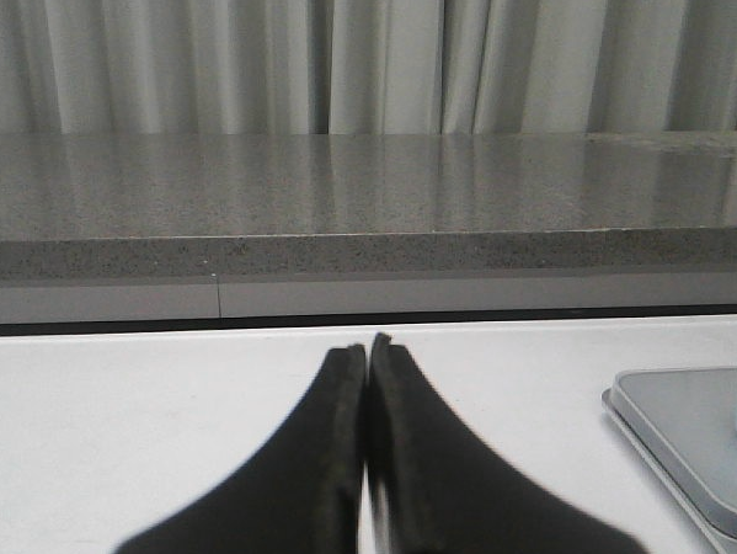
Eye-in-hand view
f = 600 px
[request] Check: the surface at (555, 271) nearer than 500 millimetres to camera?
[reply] no
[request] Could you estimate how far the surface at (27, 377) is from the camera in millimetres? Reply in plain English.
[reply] About 501 millimetres.
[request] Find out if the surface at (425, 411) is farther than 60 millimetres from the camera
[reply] yes
